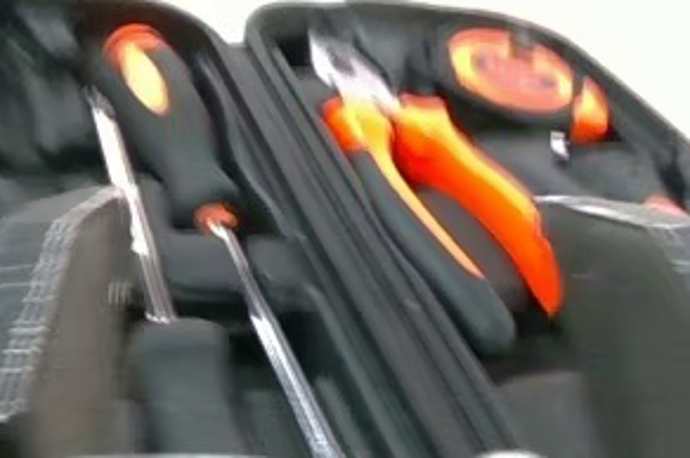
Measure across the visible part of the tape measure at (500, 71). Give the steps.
Physical size: about 6.2 cm
Edges: (437, 46), (608, 115)
Size in the image = sqrt((608 - 437)^2 + (115 - 46)^2) = 184 px
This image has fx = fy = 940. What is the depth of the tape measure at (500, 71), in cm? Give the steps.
Distance from the camera = focal length * physical size / size in the image = 940 * 6.2 / 184 = 31.7 cm
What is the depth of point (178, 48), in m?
0.303
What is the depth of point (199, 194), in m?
0.238
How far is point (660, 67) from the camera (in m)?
0.454
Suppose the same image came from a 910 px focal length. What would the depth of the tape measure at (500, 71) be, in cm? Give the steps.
Distance from the camera = focal length * physical size / size in the image = 910 * 6.2 / 184 = 30.7 cm
